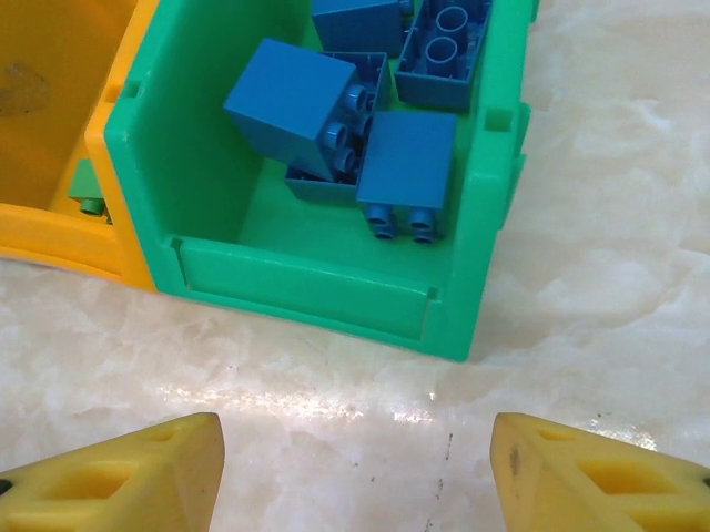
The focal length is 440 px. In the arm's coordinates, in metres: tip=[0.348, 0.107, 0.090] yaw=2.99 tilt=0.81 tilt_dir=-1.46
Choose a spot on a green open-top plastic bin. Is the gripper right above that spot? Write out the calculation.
Green open-top plastic bin: at (284, 257)
Going straight down, the gripper lands at: (410, 427)
Gap right in the image ≈ -0.034 m
Gap up in the image ≈ 0.056 m
Image right, in the arm's axes = (cos(yaw), sin(yaw)) = (cos(2.99), sin(2.99)) = (-0.989, 0.151)
Image up, in the arm's axes = (-sin(yaw), cos(yaw)) = (-0.151, -0.989)
Move = gap right × image right + gap up × image up = -0.034 × (-0.989, 0.151) + 0.056 × (-0.151, -0.989) = (0.025, -0.061) m
New position = tip + move = (0.348, 0.107) + (0.025, -0.061) = (0.373, 0.046) m
Length of the move = √(0.025² + (-0.061)²) = 0.066 m
Lined up (within 0.02 m)? 0.066 ≥ 0.02, so no
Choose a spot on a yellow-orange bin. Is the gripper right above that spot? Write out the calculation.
Yellow-orange bin: at (60, 47)
Going straight down, the gripper lands at: (410, 427)
Gap right in the image ≈ -0.171 m
Gap up in the image ≈ 0.189 m
Image right, in the arm's axes = (cos(yaw), sin(yaw)) = (cos(2.99), sin(2.99)) = (-0.989, 0.151)
Image up, in the arm's axes = (-sin(yaw), cos(yaw)) = (-0.151, -0.989)
Move = gap right × image right + gap up × image up = -0.171 × (-0.989, 0.151) + 0.189 × (-0.151, -0.989) = (0.141, -0.213) m
New position = tip + move = (0.348, 0.107) + (0.141, -0.213) = (0.489, -0.106) m
Length of the move = √(0.141² + (-0.213)²) = 0.255 m
Lined up (within 0.02 m)? 0.255 ≥ 0.02, so no
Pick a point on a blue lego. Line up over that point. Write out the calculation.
Blue lego: at (435, 71)
Going straight down, the gripper lands at: (410, 427)
Gap right in the image ≈ 0.020 m
Gap up in the image ≈ 0.142 m
Image right, in the arm's axes = (cos(yaw), sin(yaw)) = (cos(2.99), sin(2.99)) = (-0.989, 0.151)
Image up, in the arm's axes = (-sin(yaw), cos(yaw)) = (-0.151, -0.989)
Move = gap right × image right + gap up × image up = 0.020 × (-0.989, 0.151) + 0.142 × (-0.151, -0.989) = (-0.041, -0.137) m
New position = tip + move = (0.348, 0.107) + (-0.041, -0.137) = (0.307, -0.030) m
Length of the move = √((-0.041)² + (-0.137)²) = 0.143 m
Lined up before the move (within 0.02 m)? 0.143 ≥ 0.02, so no
